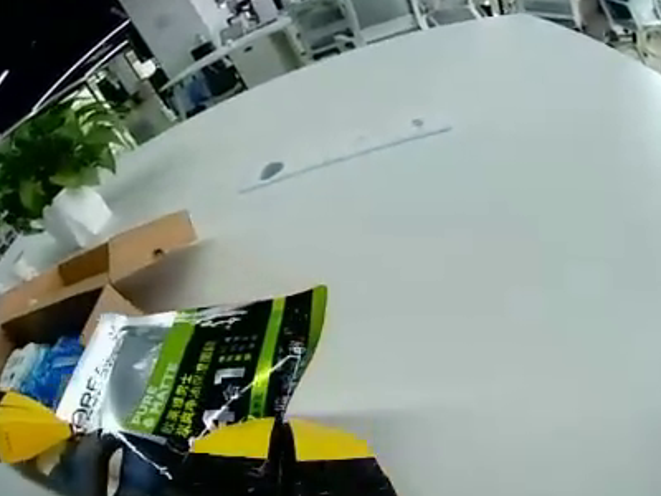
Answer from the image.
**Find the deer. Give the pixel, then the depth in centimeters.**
The camera can't see the deer from here.

**I need the actual distance from the spot at (137,95) to the spot at (42,379), not the on-screen one. Use a full sentence.**
The vector from the spot at (137,95) to the spot at (42,379) has a length of 584.7 centimeters.

**What's the distance to the spot at (461,475) from the camera position? Use a full sentence.**
From the viewpoint of this photo, the spot at (461,475) is 14.9 centimeters away.

**What's the camera depth reading for the bag at pixel (204,369)? Use a full sentence.**
The depth of the bag at pixel (204,369) is 14.5 centimeters.

**Is there a potted plant in this image?**
yes

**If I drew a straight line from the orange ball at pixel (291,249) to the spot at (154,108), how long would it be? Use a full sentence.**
I can't find the orange ball in this picture.

